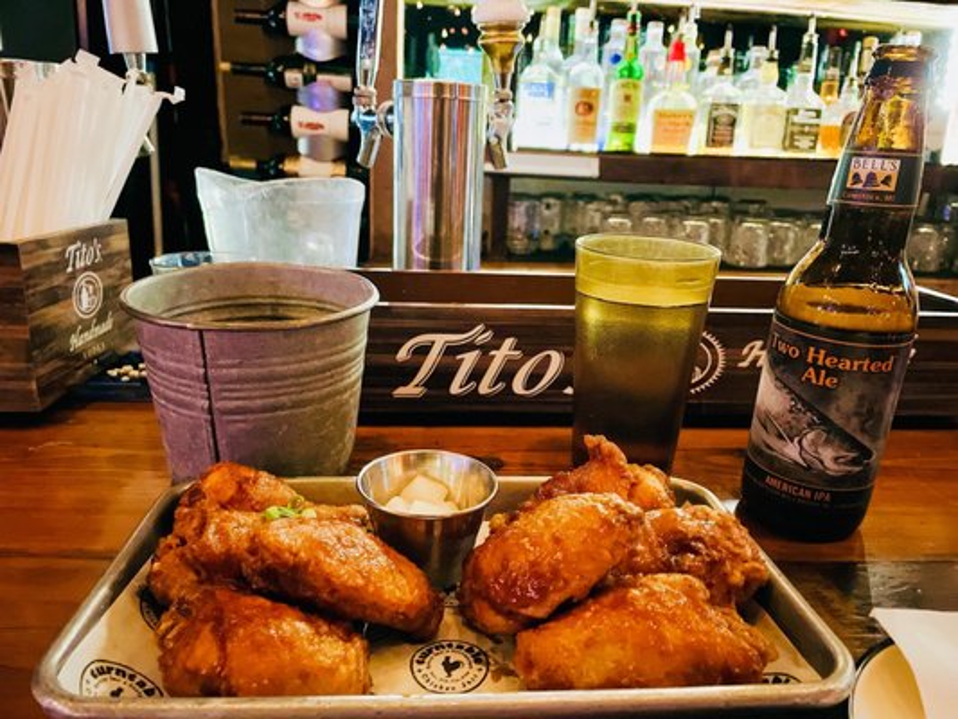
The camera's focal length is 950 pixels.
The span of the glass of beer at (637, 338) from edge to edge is 6.9 cm.
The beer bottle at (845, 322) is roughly 7.1 cm across.
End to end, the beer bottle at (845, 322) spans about 25.2 cm.
